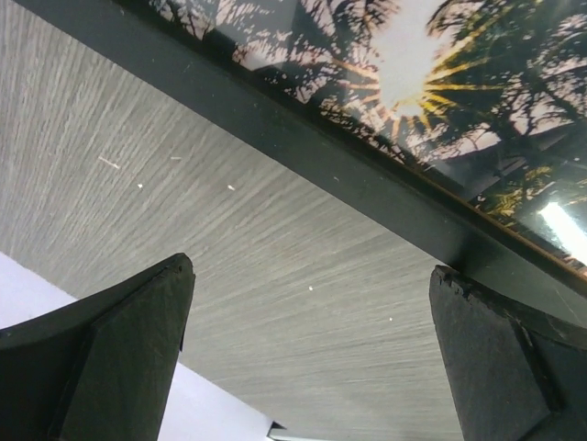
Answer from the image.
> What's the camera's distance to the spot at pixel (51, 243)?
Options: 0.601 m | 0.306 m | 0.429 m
0.306 m
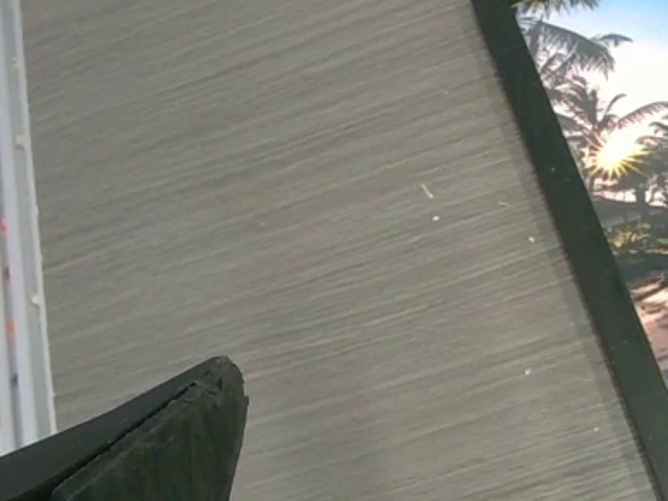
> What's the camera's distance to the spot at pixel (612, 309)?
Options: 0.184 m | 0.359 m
0.359 m
